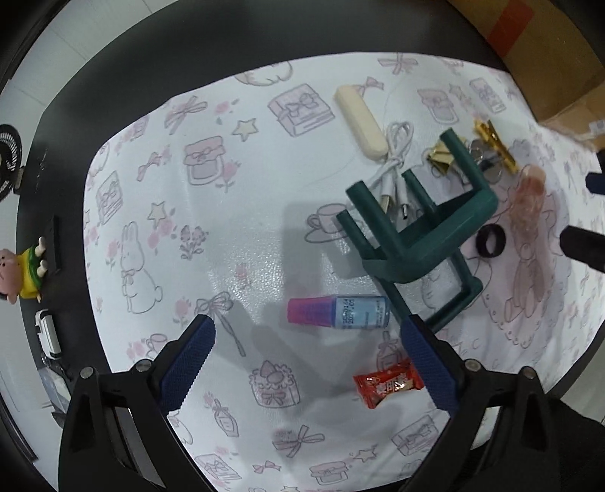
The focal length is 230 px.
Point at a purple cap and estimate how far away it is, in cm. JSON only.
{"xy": [316, 311], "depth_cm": 12.4}
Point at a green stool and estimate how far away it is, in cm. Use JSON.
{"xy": [408, 253], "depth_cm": 7.5}
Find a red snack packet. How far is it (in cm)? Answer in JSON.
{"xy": [374, 386], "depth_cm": 12.3}
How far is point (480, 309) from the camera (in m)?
0.131
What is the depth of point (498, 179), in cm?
13.4
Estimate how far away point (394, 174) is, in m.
0.133
